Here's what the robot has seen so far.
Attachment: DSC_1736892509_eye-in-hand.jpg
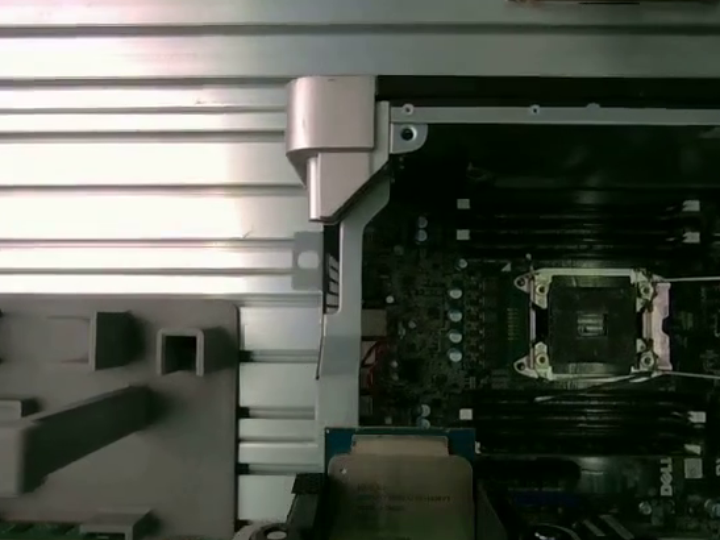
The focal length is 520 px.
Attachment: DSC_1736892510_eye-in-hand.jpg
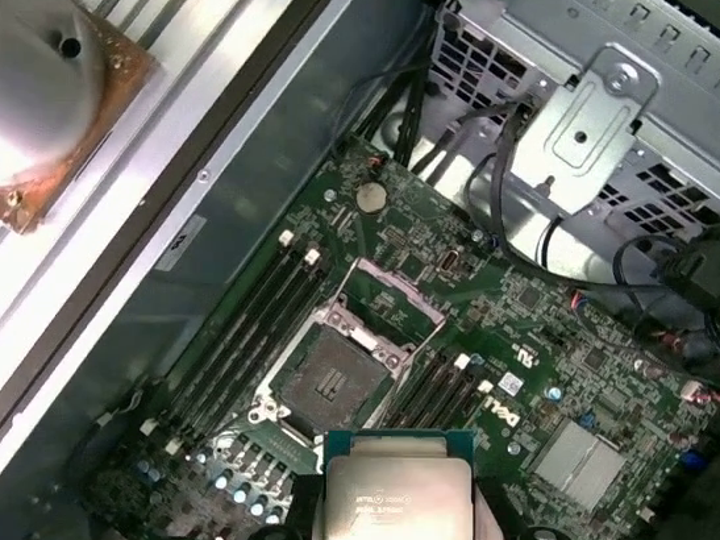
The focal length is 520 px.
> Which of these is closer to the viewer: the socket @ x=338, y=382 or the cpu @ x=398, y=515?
cpu
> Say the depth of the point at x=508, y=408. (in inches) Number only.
13.2
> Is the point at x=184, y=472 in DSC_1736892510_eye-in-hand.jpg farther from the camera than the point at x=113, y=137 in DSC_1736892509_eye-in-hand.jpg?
no
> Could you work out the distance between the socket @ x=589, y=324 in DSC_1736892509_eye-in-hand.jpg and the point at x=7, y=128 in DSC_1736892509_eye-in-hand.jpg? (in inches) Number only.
17.3
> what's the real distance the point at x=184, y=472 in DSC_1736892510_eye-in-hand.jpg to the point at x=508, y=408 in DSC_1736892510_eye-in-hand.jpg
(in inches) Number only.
8.5
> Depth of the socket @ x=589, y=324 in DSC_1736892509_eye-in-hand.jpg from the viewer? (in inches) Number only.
13.5
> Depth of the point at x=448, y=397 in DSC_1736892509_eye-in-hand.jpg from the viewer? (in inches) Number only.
13.5
